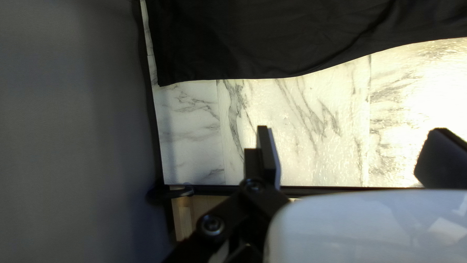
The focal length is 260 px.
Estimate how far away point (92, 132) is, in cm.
47.3
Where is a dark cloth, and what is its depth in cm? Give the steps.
Position in the image: (224, 39)
Edge pixels: (153, 42), (412, 42)
Apparent size = 412 − 153 = 259 px
Actual size ≈ 51.3 cm
Depth = focal length × actual size / apparent size = 260 × 51.3 / 259 = 51.5 cm
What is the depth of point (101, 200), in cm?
49.4
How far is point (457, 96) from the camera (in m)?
0.473
